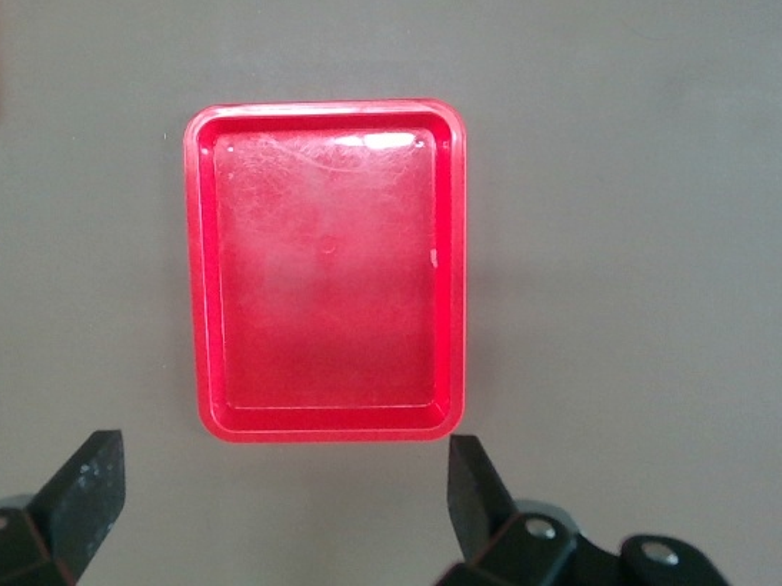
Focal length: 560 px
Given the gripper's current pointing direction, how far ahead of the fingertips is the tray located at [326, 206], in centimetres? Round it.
40cm.

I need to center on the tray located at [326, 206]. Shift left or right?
right

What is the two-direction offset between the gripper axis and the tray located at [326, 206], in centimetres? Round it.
Right 1cm, up 5cm.

